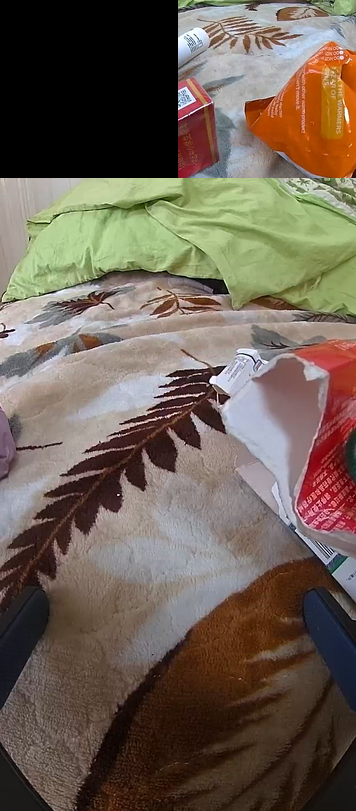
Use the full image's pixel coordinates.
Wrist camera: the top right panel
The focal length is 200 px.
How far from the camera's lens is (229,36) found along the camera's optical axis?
0.266 meters

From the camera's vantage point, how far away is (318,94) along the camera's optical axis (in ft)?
0.286

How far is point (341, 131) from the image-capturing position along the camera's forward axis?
0.081m

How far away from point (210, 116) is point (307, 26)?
0.285m

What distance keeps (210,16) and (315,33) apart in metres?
0.198

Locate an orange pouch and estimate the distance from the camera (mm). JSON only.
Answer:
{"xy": [322, 118], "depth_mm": 84}

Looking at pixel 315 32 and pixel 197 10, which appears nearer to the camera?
pixel 315 32

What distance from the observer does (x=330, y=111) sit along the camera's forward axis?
0.274ft

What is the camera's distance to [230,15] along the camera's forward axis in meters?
0.351

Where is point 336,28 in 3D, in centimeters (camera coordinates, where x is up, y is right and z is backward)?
(10.1, 11.0, -28.5)

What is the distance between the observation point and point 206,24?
307 mm

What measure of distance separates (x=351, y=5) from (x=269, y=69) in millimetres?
365

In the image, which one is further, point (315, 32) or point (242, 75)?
point (315, 32)

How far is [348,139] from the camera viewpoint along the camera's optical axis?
80 millimetres

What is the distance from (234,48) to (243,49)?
12mm

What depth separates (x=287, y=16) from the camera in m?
0.366

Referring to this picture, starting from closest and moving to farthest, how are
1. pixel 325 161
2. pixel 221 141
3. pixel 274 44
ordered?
pixel 325 161
pixel 221 141
pixel 274 44

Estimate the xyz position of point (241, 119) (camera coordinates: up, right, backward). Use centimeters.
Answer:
(-2.3, -1.9, -14.3)
